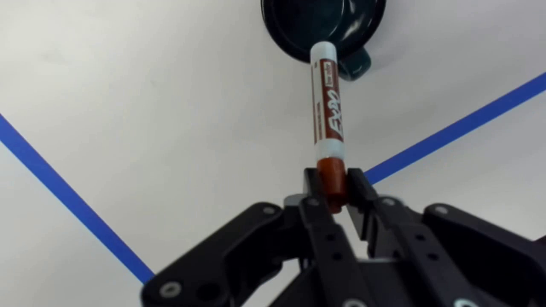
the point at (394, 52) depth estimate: 36 centimeters
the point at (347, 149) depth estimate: 40 centimeters
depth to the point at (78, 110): 36 centimeters
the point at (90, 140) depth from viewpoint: 37 centimeters
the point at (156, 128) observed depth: 37 centimeters
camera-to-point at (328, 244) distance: 9 centimeters
